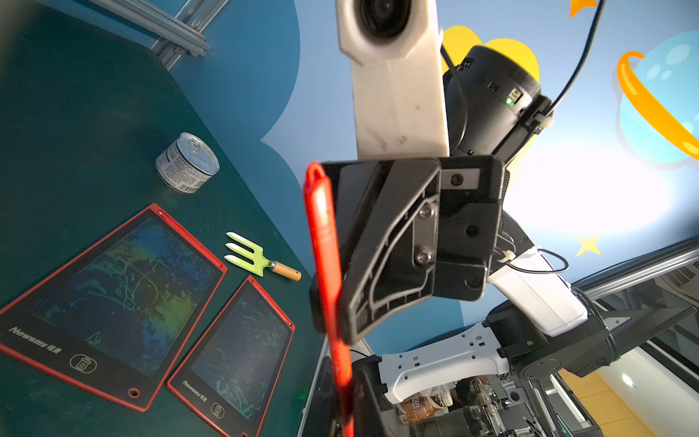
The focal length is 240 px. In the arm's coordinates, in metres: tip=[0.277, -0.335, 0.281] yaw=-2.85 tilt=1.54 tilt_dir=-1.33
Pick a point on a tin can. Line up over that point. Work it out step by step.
Tin can: at (186, 162)
Spot straight below the gripper: below the image
Error right in the image ≈ -0.136 m
Error up in the image ≈ 0.331 m
Image right, in the arm's axes = (cos(yaw), sin(yaw)) = (cos(-2.85), sin(-2.85)) = (-0.958, -0.287)
Image up, in the arm's axes = (-sin(yaw), cos(yaw)) = (0.287, -0.958)
Move = error right · image right + error up · image up = -0.136 · (-0.958, -0.287) + 0.331 · (0.287, -0.958) = (0.225, -0.278) m
New position = tip + move = (0.277, -0.335) + (0.225, -0.278) = (0.502, -0.613) m
Distance to move = √(0.225² + (-0.278)²) = 0.358 m
Already lined up (within 0.02 m)? 0.358 ≥ 0.02, so no
